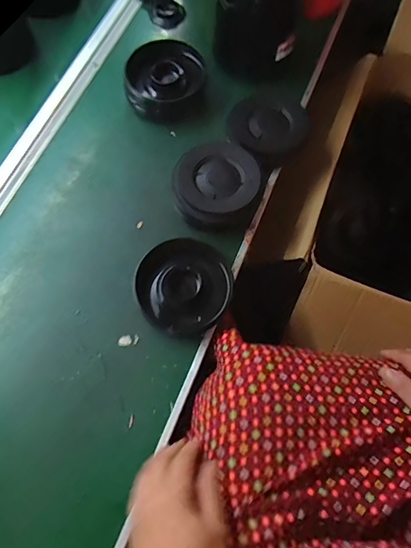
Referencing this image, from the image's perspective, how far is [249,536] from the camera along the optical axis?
0.365m

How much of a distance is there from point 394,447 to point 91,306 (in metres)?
0.374

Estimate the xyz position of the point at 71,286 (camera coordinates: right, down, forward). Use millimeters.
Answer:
(-176, 16, 539)

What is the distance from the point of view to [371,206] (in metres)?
0.788

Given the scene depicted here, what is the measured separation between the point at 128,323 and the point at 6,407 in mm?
172

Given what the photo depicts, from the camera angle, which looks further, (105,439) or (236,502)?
(105,439)

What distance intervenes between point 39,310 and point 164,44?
433 mm

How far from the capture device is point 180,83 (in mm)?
622

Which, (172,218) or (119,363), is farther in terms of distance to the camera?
(172,218)

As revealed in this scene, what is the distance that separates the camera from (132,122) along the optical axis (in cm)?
62.6

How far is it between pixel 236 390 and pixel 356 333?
0.263 meters

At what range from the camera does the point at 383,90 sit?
32.20 inches

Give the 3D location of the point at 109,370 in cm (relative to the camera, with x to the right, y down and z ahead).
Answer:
(-11.7, 11.7, 50.1)

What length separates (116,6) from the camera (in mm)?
735

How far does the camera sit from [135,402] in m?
0.492

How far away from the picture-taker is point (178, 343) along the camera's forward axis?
1.701 ft

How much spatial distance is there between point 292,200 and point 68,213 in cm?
36.9

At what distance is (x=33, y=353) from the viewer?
508 mm

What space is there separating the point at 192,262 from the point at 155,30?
43.3 centimetres

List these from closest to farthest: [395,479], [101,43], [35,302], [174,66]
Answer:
[395,479]
[35,302]
[174,66]
[101,43]

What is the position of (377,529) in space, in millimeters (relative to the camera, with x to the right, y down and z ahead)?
(152, 226, 380)

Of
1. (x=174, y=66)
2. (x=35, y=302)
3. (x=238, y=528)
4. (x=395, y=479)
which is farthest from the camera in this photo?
(x=174, y=66)

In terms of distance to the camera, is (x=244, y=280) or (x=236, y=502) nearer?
(x=236, y=502)
